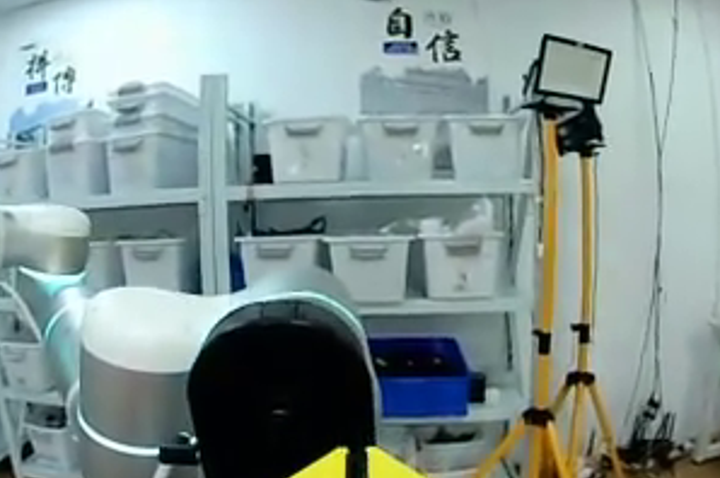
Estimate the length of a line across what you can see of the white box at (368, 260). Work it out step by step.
Physical size ≈ 22.5 cm
Endpoints: (368, 235), (368, 300)
Apparent size = 300 - 235 = 65 px
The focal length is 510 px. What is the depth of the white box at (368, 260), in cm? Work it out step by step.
Depth = focal length · physical size / apparent size = 510 · 22.5 / 65 = 176.5 cm
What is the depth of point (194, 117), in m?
2.01
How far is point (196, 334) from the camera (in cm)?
32.8
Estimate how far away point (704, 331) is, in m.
2.29
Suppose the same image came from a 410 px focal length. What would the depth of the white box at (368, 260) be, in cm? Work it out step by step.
Depth = focal length · physical size / apparent size = 410 · 22.5 / 65 = 141.9 cm
